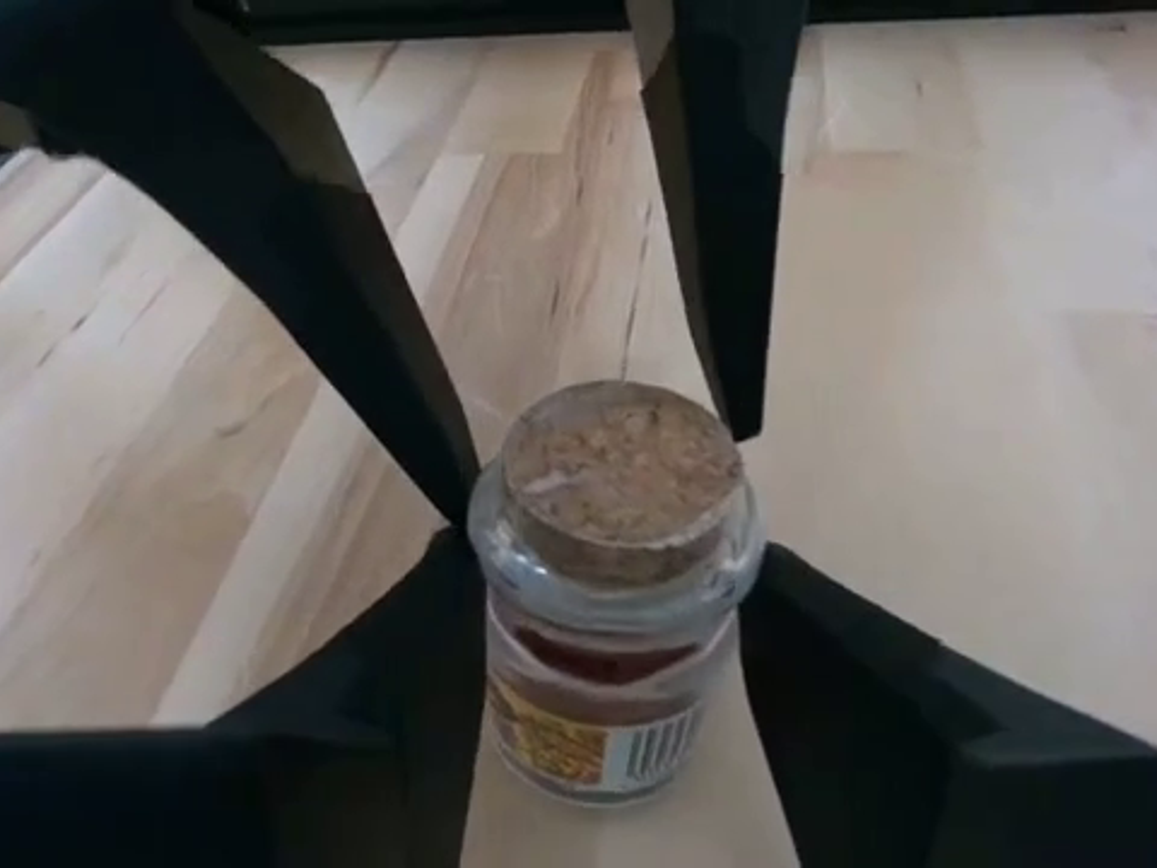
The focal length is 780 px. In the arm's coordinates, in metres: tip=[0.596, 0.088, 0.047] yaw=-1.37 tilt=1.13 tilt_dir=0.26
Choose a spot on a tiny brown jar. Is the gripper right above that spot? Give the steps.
Tiny brown jar: pixel (611, 577)
Spot straight below the gripper: (620, 573)
Error right in the image ≈ -0.001 m
Error up in the image ≈ -0.011 m
Image right, in the arm's axes = (cos(yaw), sin(yaw)) = (cos(-1.37), sin(-1.37)) = (0.199, -0.980)
Image up, in the arm's axes = (-sin(yaw), cos(yaw)) = (0.980, 0.199)
Move = error right · image right + error up · image up = -0.001 · (0.199, -0.980) + (-0.011) · (0.980, 0.199) = (-0.011, -0.001) m
Goal = tip + move = (0.596, 0.088) + (-0.011, -0.001) = (0.585, 0.087) m
Distance to move = √((-0.011)² + (-0.001)²) = 0.011 m
Lined up (within 0.02 m)? 0.011 < 0.02, so yes
